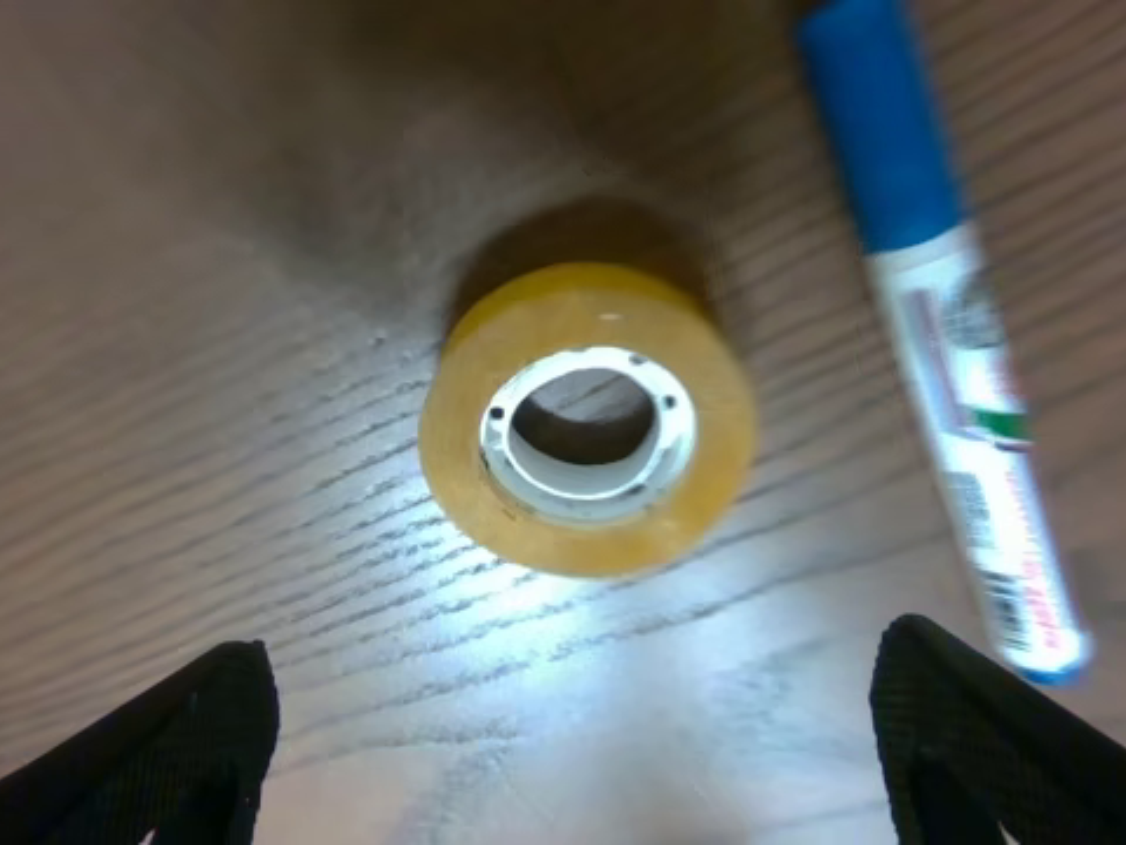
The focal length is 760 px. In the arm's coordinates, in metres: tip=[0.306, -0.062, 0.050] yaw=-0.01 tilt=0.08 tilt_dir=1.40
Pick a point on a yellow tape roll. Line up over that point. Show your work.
Yellow tape roll: pixel (578, 519)
Going straight down, the gripper lands at: (544, 530)
Gap right in the image ≈ 0.006 m
Gap up in the image ≈ 0.001 m
Image right, in the arm's axes = (cos(yaw), sin(yaw)) = (cos(-0.01), sin(-0.01)) = (1.000, -0.010)
Image up, in the arm's axes = (-sin(yaw), cos(yaw)) = (0.010, 1.000)
Move = gap right × image right + gap up × image up = 0.006 × (1.000, -0.010) + 0.001 × (0.010, 1.000) = (0.006, 0.001) m
Target = tip + move = (0.306, -0.062) + (0.006, 0.001) = (0.312, -0.061) m
Distance to move = √(0.006² + 0.001²) = 0.006 m
Lined up before moving (within 0.02 m)? 0.006 < 0.02, so yes
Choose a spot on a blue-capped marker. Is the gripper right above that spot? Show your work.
Blue-capped marker: pixel (885, 130)
Going straight down, the gripper lands at: (544, 530)
Gap right in the image ≈ 0.050 m
Gap up in the image ≈ 0.068 m
Image right, in the arm's axes = (cos(yaw), sin(yaw)) = (cos(-0.01), sin(-0.01)) = (1.000, -0.010)
Image up, in the arm's axes = (-sin(yaw), cos(yaw)) = (0.010, 1.000)
Move = gap right × image right + gap up × image up = 0.050 × (1.000, -0.010) + 0.068 × (0.010, 1.000) = (0.051, 0.068) m
Target = tip + move = (0.306, -0.062) + (0.051, 0.068) = (0.357, 0.006) m
Distance to move = √(0.051² + 0.068²) = 0.085 m
Lined up (within 0.02 m)? 0.085 ≥ 0.02, so no
